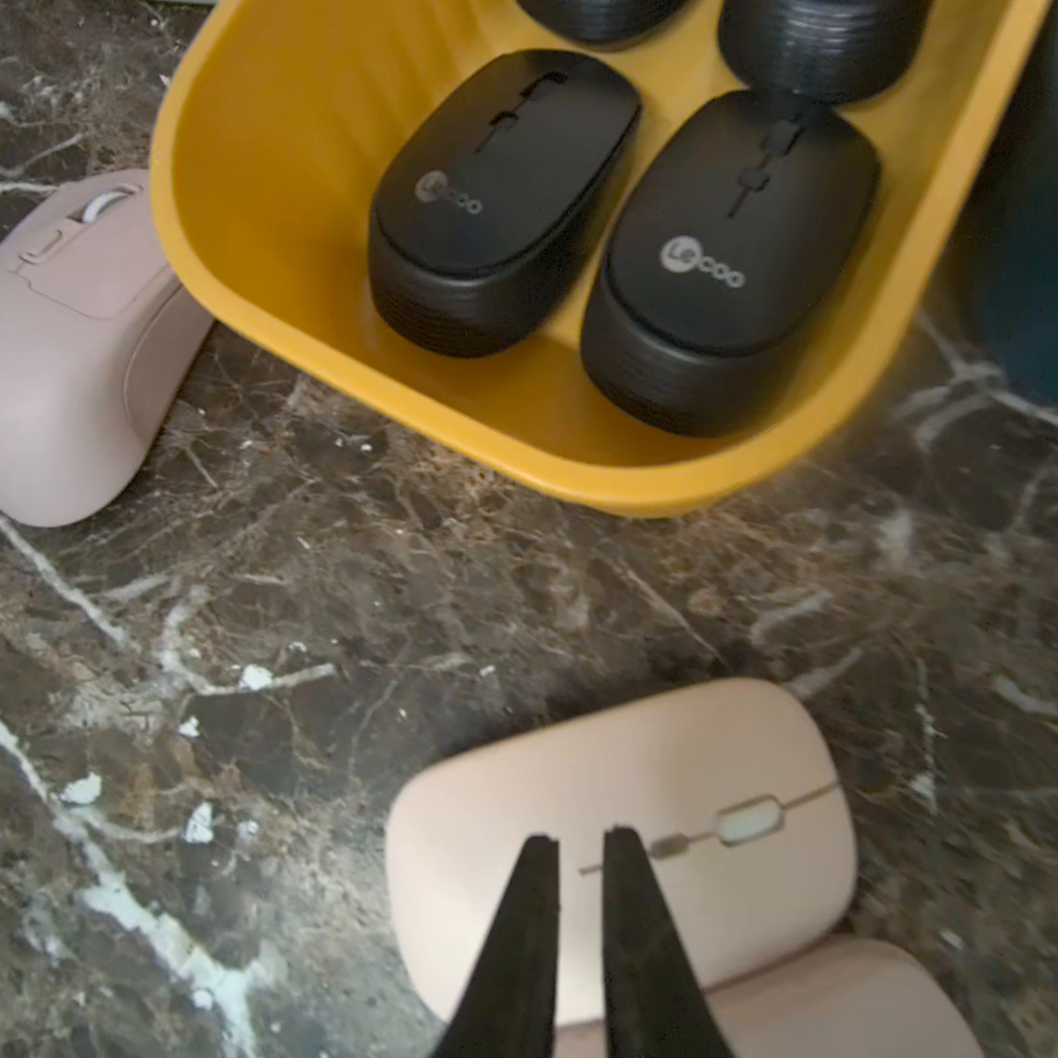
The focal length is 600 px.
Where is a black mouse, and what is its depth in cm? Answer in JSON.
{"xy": [491, 200], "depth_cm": 15.7}
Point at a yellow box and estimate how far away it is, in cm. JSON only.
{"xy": [309, 82], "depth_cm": 15.5}
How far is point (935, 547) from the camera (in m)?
0.157
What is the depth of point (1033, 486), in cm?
15.7
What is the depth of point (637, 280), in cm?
14.5
